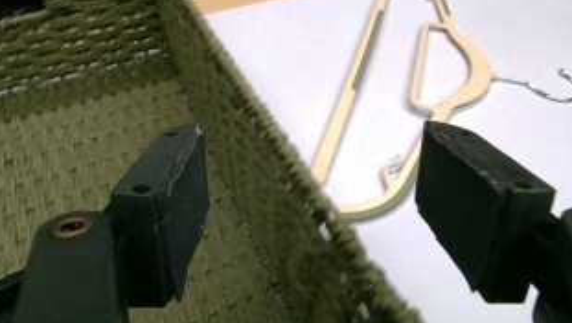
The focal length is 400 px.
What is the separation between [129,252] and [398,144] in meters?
0.27

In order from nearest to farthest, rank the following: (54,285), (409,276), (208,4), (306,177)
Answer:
(54,285) < (306,177) < (409,276) < (208,4)

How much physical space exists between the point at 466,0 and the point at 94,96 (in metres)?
0.43

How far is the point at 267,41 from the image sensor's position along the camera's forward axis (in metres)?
0.41

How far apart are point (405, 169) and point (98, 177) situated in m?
0.23

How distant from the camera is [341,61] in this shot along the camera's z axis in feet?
1.27

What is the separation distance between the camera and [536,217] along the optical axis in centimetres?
7.5

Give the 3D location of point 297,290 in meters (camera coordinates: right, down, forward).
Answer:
(0.005, 0.063, 0.195)

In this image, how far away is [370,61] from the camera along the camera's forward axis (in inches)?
15.31

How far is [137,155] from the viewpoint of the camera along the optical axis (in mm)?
302

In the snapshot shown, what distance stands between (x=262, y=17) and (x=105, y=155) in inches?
9.13

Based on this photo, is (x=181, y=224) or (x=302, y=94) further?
(x=302, y=94)

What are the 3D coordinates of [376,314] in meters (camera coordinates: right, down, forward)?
(0.027, 0.046, 0.121)

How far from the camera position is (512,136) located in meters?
0.33

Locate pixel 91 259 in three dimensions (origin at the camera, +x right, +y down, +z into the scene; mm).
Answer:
(-32, 16, 65)

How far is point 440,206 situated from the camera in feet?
0.32

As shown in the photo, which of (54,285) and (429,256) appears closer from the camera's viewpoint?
(54,285)

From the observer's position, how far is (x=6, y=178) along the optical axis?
0.28 m

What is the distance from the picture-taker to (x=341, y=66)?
38.1 centimetres

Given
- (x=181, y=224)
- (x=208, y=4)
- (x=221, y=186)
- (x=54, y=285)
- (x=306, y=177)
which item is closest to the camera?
(x=54, y=285)

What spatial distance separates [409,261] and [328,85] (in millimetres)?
177

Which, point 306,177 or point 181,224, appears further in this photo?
point 306,177

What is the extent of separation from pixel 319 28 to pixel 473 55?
16.0 cm
